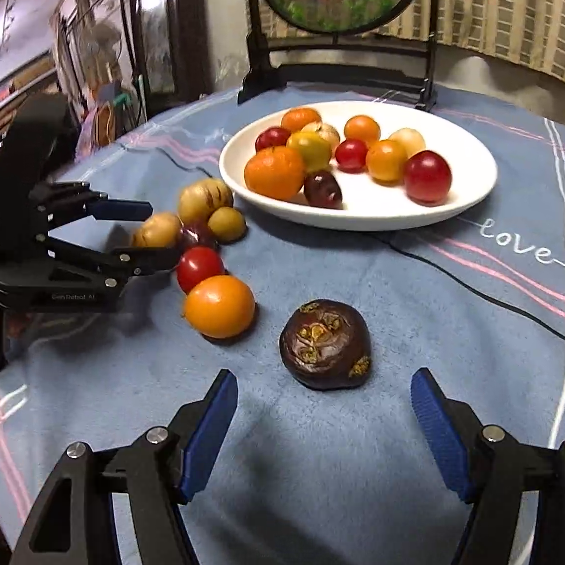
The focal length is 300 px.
> Looking at the front of a transparency of this image, is the wrinkled dark fruit at column 325, row 342 on the left or right of the tomato at column 200, row 264?
right
> Measuring how far the wrinkled dark fruit at column 325, row 342 is from the tomato at column 200, row 264, with the tape's end hooked on the wrinkled dark fruit at column 325, row 342, which way does the tape run across the photo: left or right?
left
